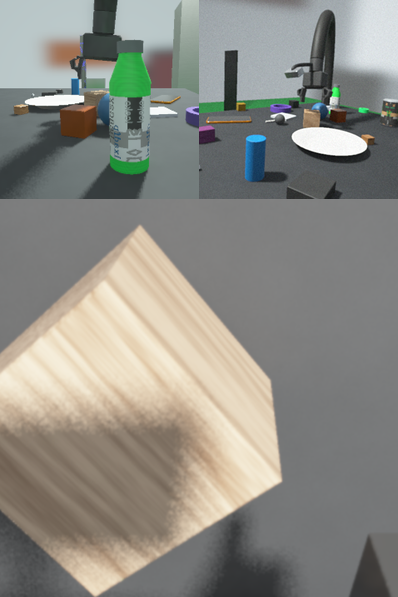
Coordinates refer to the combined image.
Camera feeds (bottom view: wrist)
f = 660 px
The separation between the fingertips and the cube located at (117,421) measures 1.4 in.
